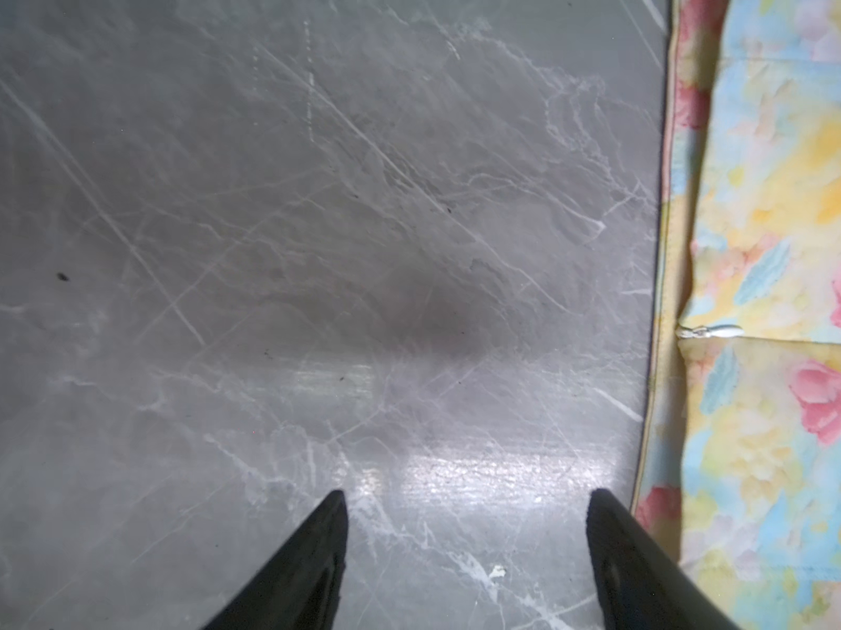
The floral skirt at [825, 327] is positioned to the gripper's right.
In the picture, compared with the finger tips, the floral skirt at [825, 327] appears higher.
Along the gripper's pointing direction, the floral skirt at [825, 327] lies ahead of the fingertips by 7 cm.
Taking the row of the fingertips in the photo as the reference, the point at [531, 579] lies below it.
